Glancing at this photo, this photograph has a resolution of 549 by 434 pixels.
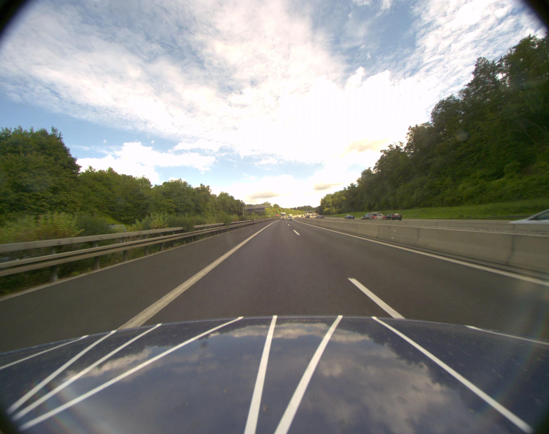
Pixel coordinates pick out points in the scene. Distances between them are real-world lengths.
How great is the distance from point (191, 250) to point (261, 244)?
403 centimetres

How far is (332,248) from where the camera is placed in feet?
31.2

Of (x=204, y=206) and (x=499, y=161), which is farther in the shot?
(x=204, y=206)

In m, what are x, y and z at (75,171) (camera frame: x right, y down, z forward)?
(-32.68, -7.81, 31.41)

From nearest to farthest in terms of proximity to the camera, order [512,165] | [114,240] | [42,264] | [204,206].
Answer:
[42,264], [114,240], [512,165], [204,206]

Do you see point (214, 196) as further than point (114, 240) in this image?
Yes

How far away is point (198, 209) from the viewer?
199 ft

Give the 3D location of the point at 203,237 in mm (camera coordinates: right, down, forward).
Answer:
(-6815, 1760, 18294)

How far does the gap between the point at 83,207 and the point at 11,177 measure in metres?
7.63

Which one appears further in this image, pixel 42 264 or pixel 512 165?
pixel 512 165

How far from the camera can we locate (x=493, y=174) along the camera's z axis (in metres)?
47.2

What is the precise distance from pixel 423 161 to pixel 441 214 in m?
41.1

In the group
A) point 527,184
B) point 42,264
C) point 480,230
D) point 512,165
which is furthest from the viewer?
point 512,165

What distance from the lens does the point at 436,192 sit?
54.0m

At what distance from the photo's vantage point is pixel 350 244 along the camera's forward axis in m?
10.6

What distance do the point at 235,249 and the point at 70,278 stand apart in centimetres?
613

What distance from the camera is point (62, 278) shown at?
6.36m

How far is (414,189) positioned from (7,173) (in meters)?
85.7

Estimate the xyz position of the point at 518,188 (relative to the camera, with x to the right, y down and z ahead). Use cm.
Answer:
(4479, -570, 3561)

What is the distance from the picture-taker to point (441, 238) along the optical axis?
7.57 meters

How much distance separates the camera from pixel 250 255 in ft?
28.6

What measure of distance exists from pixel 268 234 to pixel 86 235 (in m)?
13.0

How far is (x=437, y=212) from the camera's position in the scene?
42.9 meters
